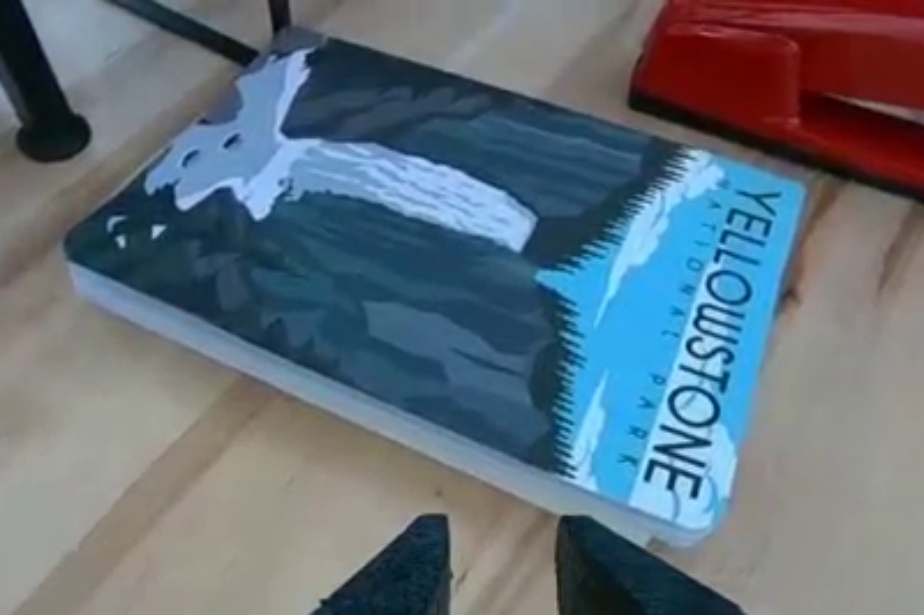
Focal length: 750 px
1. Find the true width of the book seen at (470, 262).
around 21.3 cm
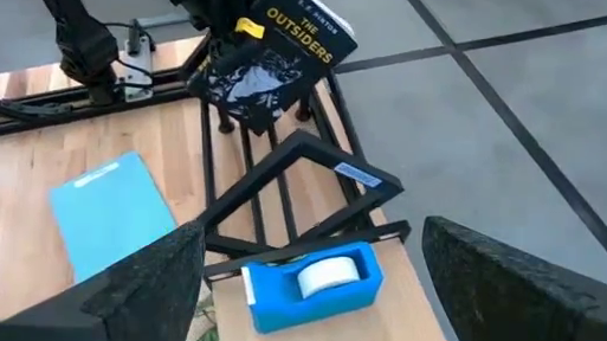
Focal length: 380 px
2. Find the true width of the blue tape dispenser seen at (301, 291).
around 5.8 cm
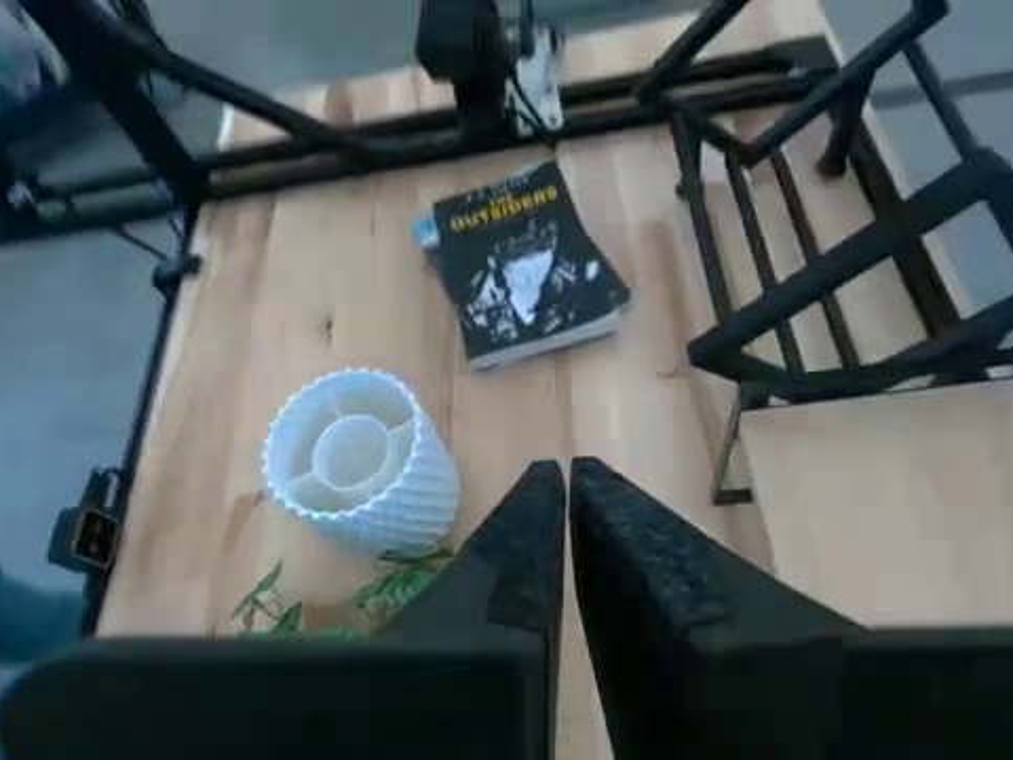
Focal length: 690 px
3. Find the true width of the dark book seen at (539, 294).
around 14.7 cm
